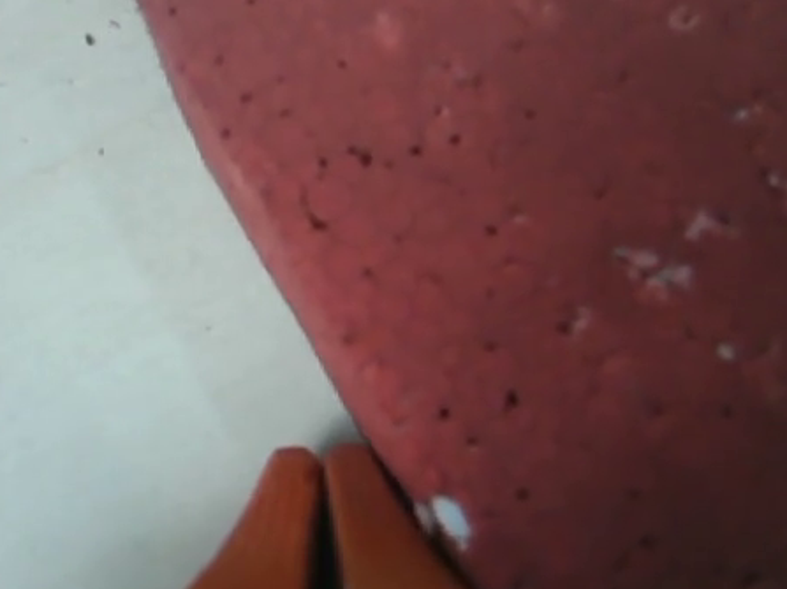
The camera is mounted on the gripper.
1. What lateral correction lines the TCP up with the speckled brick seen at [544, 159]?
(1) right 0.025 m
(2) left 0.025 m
(1) right 0.025 m
